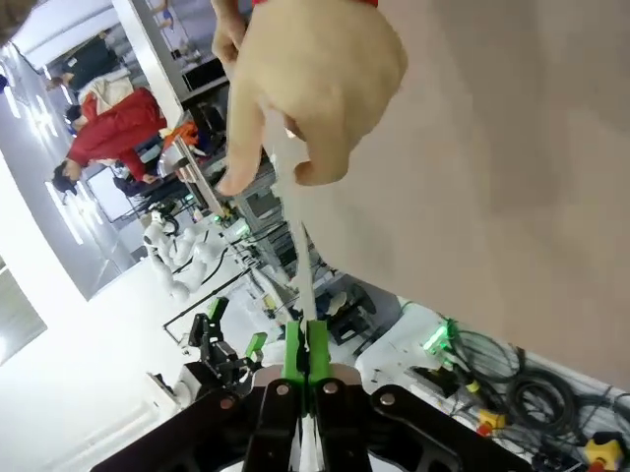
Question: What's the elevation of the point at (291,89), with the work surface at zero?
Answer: Its height is 20.5 cm.

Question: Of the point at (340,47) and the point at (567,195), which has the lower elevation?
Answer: It's the point at (567,195).

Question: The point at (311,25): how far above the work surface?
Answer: It's 18.5 cm up.

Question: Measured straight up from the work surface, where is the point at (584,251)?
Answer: It's 0.0 cm up.

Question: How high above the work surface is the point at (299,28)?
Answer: It's 19.0 cm up.

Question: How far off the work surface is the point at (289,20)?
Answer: Its height is 19.1 cm.

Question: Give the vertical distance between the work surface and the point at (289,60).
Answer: It's 19.9 cm up.

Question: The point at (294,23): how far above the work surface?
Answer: Its height is 19.0 cm.

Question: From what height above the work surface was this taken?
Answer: The camera is at 28.0 cm.

